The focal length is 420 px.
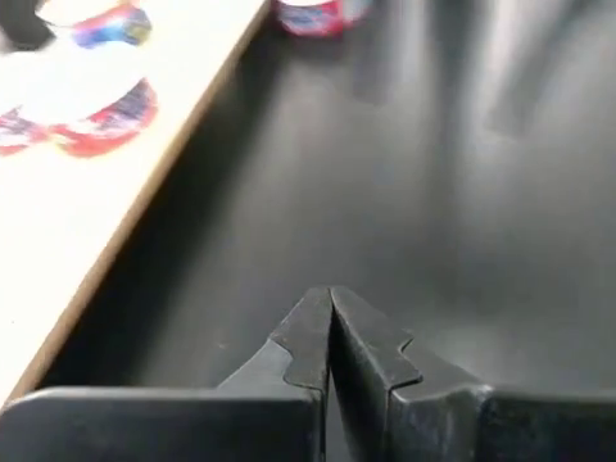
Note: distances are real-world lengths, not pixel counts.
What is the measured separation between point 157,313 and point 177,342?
0.084 ft

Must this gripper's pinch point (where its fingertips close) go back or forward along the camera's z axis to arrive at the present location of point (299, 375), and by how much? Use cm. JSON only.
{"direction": "back", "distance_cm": 4.8}

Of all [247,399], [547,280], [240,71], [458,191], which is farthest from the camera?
[240,71]

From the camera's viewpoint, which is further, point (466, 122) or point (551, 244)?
point (466, 122)

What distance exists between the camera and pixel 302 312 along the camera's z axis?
3.40 inches

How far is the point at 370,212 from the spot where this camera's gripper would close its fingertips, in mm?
155

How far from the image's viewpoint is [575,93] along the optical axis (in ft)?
0.918

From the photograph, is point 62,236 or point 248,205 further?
point 248,205

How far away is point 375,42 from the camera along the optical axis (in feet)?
1.205

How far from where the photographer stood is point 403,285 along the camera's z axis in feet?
0.734

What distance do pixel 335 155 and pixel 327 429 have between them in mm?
178

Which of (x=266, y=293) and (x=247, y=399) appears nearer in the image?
(x=247, y=399)

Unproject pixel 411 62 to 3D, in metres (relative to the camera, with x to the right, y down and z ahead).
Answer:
(0.083, -0.137, 0.339)

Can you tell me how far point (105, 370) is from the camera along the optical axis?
231 mm

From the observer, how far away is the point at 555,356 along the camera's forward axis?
18.8 centimetres

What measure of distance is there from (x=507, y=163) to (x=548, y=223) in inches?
1.91

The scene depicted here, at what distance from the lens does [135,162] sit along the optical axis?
267 millimetres

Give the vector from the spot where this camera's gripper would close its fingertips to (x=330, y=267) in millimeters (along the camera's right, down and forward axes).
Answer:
(6, 1, 130)

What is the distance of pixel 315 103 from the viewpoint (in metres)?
0.335

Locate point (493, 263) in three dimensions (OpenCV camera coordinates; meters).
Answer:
(0.097, 0.017, 0.220)

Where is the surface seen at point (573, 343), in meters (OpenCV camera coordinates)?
(0.119, 0.051, 0.189)

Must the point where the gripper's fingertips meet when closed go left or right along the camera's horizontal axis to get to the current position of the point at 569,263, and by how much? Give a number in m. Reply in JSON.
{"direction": "right", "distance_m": 0.125}

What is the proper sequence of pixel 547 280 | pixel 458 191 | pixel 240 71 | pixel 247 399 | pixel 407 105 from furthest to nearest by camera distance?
pixel 240 71
pixel 407 105
pixel 458 191
pixel 547 280
pixel 247 399

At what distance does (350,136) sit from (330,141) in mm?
15

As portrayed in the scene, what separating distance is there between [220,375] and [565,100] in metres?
0.276

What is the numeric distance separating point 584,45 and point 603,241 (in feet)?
0.575

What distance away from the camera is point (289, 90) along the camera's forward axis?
354mm
